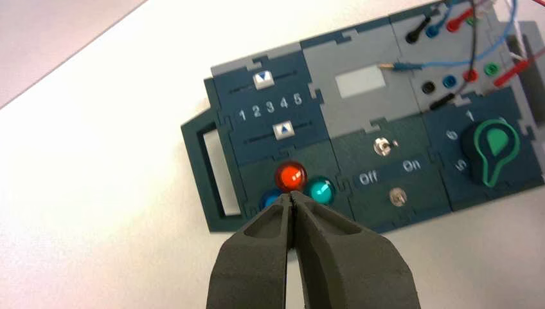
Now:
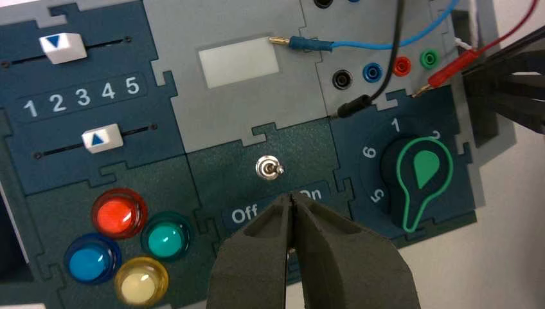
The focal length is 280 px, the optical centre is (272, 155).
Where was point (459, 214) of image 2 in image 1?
[527, 179]
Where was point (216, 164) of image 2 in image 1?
[349, 145]
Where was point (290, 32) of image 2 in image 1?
[392, 60]
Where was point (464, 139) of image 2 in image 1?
[526, 122]
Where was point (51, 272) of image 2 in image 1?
[251, 213]
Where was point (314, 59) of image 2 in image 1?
[408, 76]
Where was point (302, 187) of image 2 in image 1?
[406, 159]
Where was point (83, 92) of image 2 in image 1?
[270, 104]
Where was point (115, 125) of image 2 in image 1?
[289, 121]
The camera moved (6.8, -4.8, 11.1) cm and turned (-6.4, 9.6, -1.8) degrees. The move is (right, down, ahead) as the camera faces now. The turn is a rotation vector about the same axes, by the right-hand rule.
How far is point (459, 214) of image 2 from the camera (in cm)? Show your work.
In image 1: (527, 179)
Lens distortion: small
Corrected for the turn = (527, 179) rotated by (6.4, -9.6, 1.8) degrees = (451, 153)
Disparity in y = 153 - 214 = -61 px
Pixels from centre = 153 - 155 = -2 px
Depth = (focal length * move down - pixels from centre * move ahead) / disparity = (280 * (-4.8) - (-2) * 11.1) / (-61) = (-1344 - (-22.2)) / (-61) = -1321.8 / (-61) = 21.7 cm
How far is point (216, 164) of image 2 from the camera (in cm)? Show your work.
In image 1: (349, 145)
Lens distortion: small
Corrected for the turn = (349, 145) rotated by (6.4, -9.6, 1.8) degrees = (302, 116)
Disparity in x = 302 - 216 = 86 px
Pixels from centre = 302 - 272 = 30 px
Depth = (focal length * move right - pixels from centre * move ahead) / disparity = (280 * 6.8 - 30 * 11.1) / 86 = (1904 - 333) / 86 = 1571 / 86 = 18.3 cm
